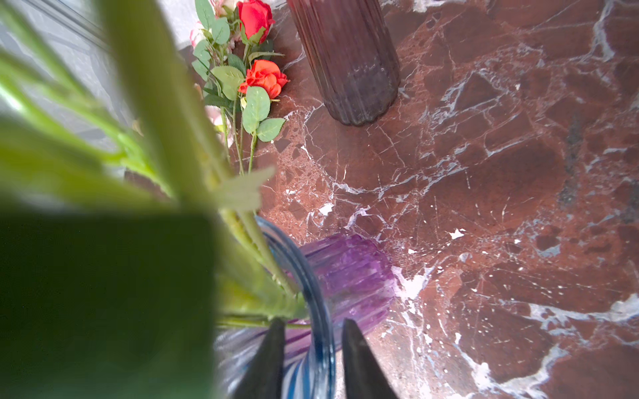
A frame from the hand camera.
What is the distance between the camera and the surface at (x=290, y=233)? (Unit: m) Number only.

0.335

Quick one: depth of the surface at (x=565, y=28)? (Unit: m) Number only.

0.238

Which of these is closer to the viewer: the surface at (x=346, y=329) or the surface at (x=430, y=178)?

surface at (x=346, y=329)

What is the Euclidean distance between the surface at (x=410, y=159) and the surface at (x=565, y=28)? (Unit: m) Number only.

0.194

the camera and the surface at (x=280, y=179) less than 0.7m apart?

Yes

